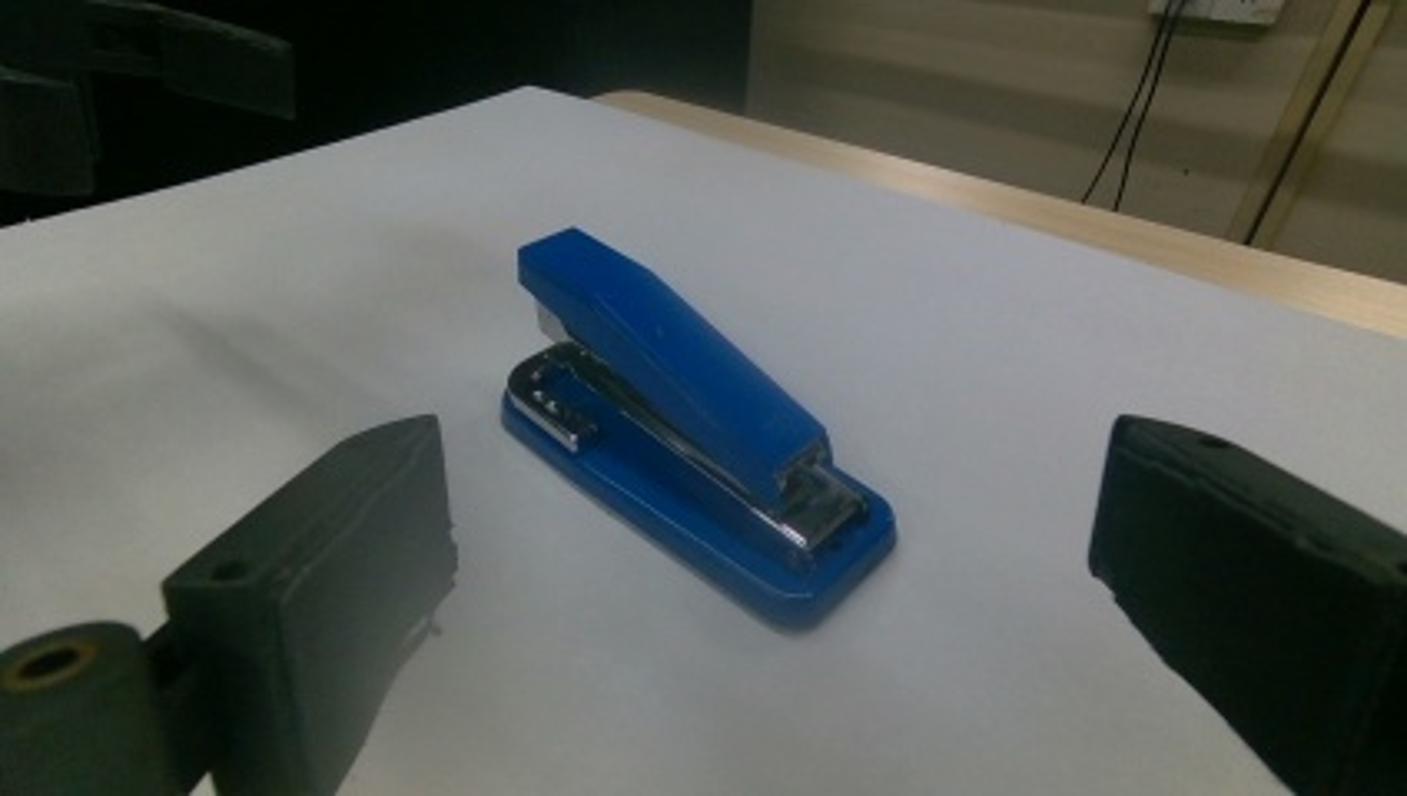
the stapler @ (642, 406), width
I'd put it at 58 millimeters.
